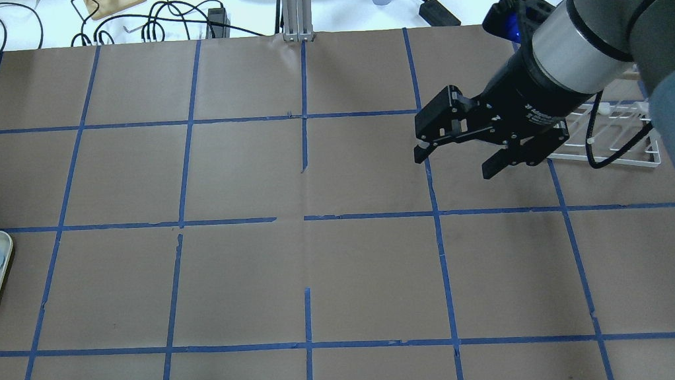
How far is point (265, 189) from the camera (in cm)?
91.1
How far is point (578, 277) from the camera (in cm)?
80.8
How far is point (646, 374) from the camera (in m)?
0.74
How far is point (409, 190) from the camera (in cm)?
89.6
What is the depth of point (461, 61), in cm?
102.1
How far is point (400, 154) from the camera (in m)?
0.93
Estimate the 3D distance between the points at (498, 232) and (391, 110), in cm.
33.4
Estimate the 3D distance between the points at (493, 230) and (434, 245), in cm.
11.2
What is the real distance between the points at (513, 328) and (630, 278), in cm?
23.2
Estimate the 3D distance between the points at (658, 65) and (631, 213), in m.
0.71
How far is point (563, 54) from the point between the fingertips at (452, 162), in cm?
19.6
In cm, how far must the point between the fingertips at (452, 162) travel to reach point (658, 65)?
27.4
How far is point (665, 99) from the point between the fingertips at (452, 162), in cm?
28.0
